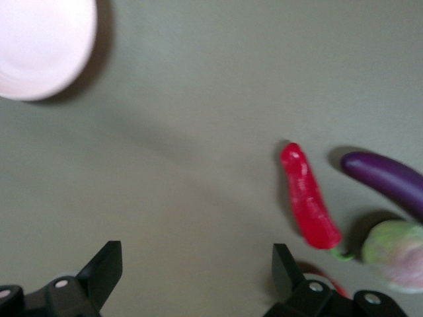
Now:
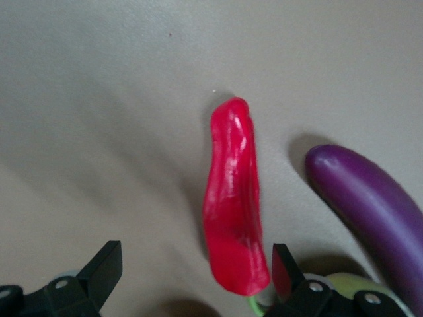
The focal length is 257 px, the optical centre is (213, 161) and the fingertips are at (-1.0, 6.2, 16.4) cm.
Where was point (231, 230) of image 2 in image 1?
[311, 215]
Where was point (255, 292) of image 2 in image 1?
[334, 245]
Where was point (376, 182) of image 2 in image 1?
[386, 166]
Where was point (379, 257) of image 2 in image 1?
[405, 206]
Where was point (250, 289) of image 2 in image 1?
[330, 245]
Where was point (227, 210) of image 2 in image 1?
[305, 205]
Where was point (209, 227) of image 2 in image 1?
[298, 217]
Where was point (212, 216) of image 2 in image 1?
[298, 210]
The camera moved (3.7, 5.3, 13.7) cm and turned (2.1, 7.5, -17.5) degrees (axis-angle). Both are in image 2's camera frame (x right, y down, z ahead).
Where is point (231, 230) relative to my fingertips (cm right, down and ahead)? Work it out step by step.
Same point in image 1: (311, 215)
Lens distortion: small
With the camera's turn undone = (311, 215) rotated by (-2.1, -7.5, 17.5) degrees = (254, 244)
Disparity in x = 254 - 231 = 23 px
Pixels from centre = 254 - 213 = 41 px
Depth = (focal length * move right - pixels from centre * move ahead) / disparity = (257 * 3.7 - 41 * 13.7) / 23 = (950.9 - 561.7) / 23 = 389.2 / 23 = 16.9 cm
Right of the camera = (x - centre x) * depth / focal length = (231 - 213) * 16.9 / 257 = 1.2 cm
Down from the camera = (y - centre y) * depth / focal length = (230 - 161) * 16.9 / 257 = 4.5 cm
From the fingertips = (right, down, depth) - fingertips = (1.2, 4.5, 16.9) - (-1.0, 6.2, 16.4) = (2.2, -1.7, 0.5) cm
Between the fingers? maybe
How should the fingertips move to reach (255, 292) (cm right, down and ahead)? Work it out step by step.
Same point in image 1: (334, 245)
Lens distortion: small
With the camera's turn undone = (334, 245) rotated by (-2.1, -7.5, 17.5) degrees = (266, 278)
Disparity in y = 278 - 292 = -14 px
Pixels from centre = 278 - 161 = 117 px
Depth = (focal length * move down - pixels from centre * move ahead) / disparity = (257 * 5.3 - 117 * 13.7) / (-14) = (1362.1 - 1602.9) / (-14) = -240.8 / (-14) = 17.2 cm
Right of the camera = (x - centre x) * depth / focal length = (255 - 213) * 17.2 / 257 = 2.8 cm
Down from the camera = (y - centre y) * depth / focal length = (292 - 161) * 17.2 / 257 = 8.8 cm
From the fingertips = (right, down, depth) - fingertips = (2.8, 8.8, 17.2) - (-1.0, 6.2, 16.4) = (3.8, 2.6, 0.8) cm
Between the fingers? no
